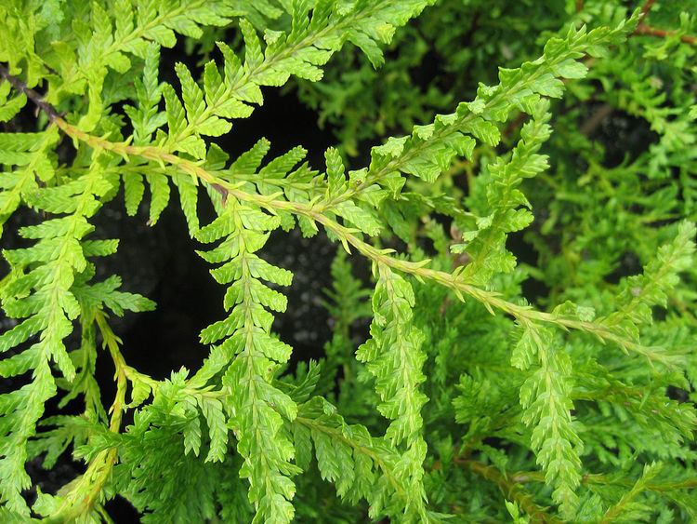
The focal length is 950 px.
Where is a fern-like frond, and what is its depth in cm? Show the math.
Location: (550, 412)
Edges: (533, 325), (571, 517)
Span in the image = √((571 - 533)² + (517 - 325)²) = 196 px
True span ≈ 3.8 cm
Depth = focal length × true span / span in the image = 950 × 3.8 / 196 = 18.4 cm
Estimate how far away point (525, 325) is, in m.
0.188
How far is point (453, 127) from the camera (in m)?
0.184
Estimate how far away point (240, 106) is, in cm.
19.2
